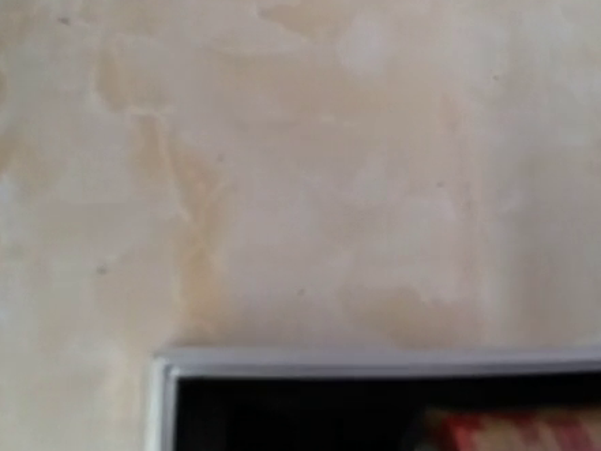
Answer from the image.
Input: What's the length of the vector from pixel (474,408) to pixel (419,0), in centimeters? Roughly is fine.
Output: About 11cm.
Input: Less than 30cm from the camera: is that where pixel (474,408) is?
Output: yes
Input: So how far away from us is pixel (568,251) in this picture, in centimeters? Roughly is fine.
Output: I'd estimate 17cm.
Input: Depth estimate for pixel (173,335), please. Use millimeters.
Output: Approximately 147mm.
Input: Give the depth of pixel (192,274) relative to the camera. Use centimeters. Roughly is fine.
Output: Roughly 15cm from the viewpoint.
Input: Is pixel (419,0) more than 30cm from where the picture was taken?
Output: no
